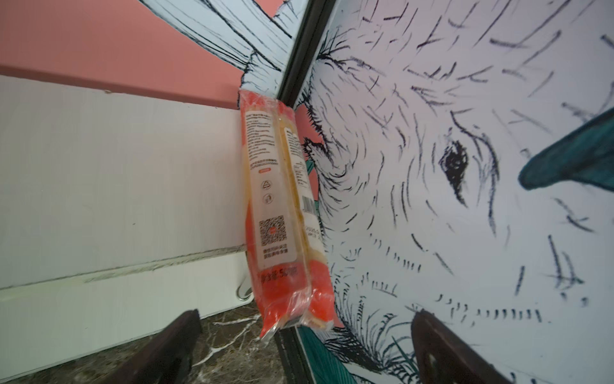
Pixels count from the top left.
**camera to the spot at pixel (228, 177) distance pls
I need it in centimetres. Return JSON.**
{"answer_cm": 24.4}

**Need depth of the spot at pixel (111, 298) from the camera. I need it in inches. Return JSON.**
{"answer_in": 14.3}

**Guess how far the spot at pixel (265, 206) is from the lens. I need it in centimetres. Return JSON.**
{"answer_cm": 20.4}

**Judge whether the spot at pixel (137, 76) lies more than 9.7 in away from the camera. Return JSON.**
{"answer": true}

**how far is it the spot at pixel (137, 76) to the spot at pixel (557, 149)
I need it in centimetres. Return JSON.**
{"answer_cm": 51.3}

